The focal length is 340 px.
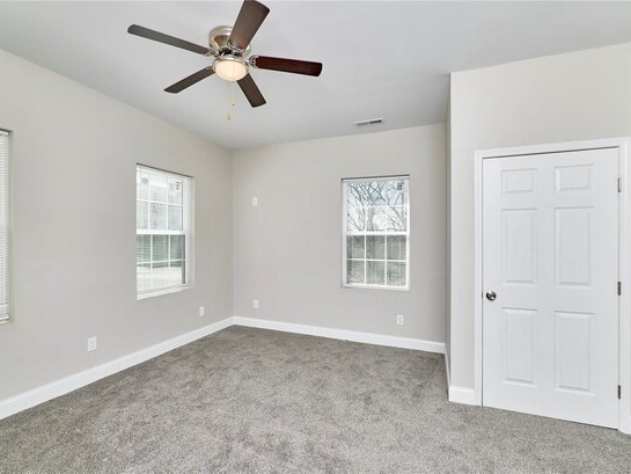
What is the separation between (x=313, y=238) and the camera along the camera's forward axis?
4.64m

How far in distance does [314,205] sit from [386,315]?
1.72m

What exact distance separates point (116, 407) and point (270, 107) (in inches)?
118

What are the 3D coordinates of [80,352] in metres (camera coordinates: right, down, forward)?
(-2.09, 1.03, 2.91)

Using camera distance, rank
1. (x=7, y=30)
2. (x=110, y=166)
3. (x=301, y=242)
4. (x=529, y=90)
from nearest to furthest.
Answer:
1. (x=7, y=30)
2. (x=529, y=90)
3. (x=110, y=166)
4. (x=301, y=242)

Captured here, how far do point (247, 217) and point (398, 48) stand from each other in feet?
10.6

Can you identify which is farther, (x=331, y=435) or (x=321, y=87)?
(x=321, y=87)

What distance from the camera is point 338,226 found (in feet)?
14.9

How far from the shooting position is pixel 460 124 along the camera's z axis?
9.20ft

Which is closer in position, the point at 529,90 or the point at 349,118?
the point at 529,90

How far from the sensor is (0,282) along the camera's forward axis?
7.96ft

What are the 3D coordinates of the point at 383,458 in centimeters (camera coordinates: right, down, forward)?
(41, 134, 207)

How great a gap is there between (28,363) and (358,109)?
3.68 meters

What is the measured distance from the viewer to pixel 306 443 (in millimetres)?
2203

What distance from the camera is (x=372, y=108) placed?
3546 millimetres

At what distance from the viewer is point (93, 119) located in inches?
119

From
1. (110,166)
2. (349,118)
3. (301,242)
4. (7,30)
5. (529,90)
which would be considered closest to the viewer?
(7,30)

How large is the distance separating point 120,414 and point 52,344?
2.83 feet

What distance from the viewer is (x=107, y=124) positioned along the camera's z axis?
3.16m

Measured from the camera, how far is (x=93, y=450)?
2044 millimetres

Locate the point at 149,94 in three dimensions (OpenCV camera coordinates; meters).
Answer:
(-1.56, -1.34, 3.11)

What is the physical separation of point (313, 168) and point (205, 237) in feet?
5.70

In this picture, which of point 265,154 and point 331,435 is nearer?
point 331,435
